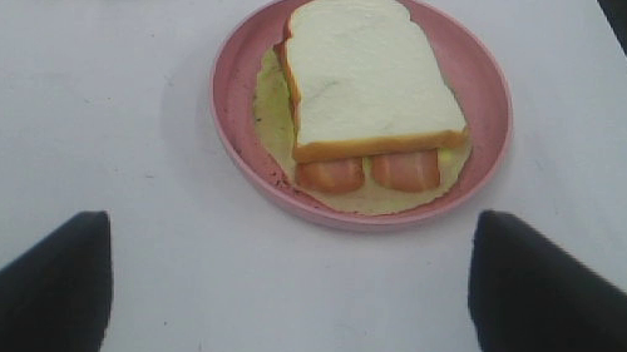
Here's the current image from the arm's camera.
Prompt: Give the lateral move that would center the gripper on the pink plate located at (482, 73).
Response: 14.3 cm to the right.

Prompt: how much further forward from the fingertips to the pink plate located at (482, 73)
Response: About 32.5 cm.

